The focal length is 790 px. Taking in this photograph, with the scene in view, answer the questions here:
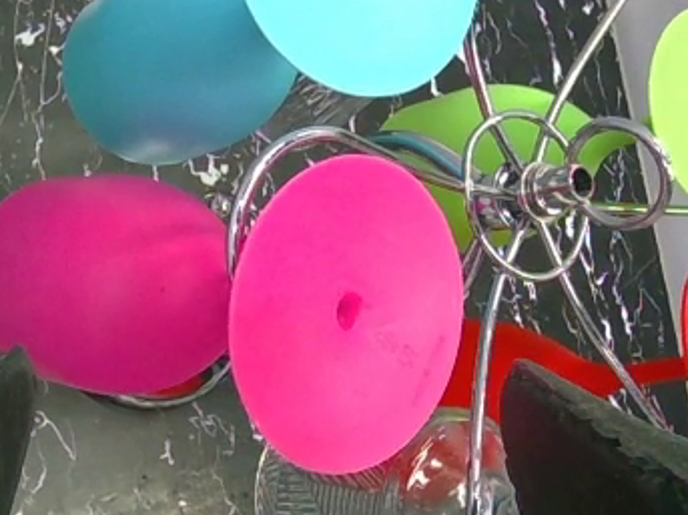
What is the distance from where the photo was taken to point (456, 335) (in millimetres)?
211

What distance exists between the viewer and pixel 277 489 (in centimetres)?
27.4

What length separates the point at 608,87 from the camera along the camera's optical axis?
2.858 feet

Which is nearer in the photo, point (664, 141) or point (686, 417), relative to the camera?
point (664, 141)

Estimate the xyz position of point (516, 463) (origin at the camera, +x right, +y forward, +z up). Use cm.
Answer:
(3.0, 14.0, -3.6)

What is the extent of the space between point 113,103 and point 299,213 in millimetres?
147

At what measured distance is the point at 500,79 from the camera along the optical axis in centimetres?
76.4

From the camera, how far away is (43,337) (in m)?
0.251

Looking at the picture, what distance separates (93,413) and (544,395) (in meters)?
0.405

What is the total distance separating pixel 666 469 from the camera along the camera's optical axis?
0.093 metres

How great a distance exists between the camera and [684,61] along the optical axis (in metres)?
0.282

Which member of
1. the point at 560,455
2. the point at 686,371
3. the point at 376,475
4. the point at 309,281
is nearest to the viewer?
the point at 560,455

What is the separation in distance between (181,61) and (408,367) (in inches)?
5.17

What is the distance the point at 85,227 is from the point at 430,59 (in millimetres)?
114

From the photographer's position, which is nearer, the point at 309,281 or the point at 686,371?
the point at 309,281

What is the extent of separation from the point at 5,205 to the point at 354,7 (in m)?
0.151

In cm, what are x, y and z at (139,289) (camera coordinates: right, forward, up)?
(-6.0, 22.6, -0.9)

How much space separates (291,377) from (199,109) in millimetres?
131

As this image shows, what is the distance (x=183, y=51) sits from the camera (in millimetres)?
258

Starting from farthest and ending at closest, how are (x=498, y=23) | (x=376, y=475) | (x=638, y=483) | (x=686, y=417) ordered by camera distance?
(x=686, y=417) > (x=498, y=23) > (x=376, y=475) > (x=638, y=483)

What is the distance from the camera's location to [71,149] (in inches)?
19.55

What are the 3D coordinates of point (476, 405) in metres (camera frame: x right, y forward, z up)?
(0.037, 0.228, -0.042)

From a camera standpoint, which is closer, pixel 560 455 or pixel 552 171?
pixel 560 455
